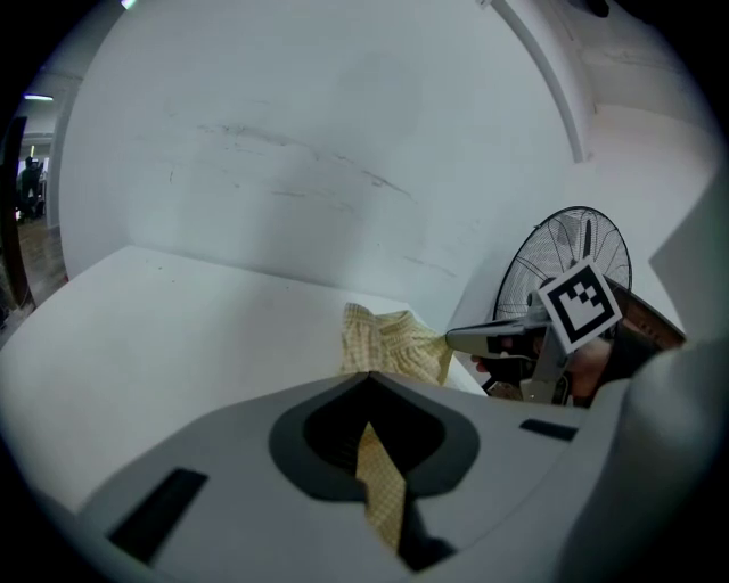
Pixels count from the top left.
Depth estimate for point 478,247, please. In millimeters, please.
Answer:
It's roughly 549 mm from the lens.
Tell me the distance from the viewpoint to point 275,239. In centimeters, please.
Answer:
About 33.9 cm.
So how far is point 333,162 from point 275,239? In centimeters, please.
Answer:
~20.5 cm
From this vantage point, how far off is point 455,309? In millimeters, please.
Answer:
669 mm, roughly.
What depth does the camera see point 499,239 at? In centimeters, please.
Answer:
About 56.8 cm.
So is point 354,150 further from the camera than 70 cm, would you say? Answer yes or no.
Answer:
No.
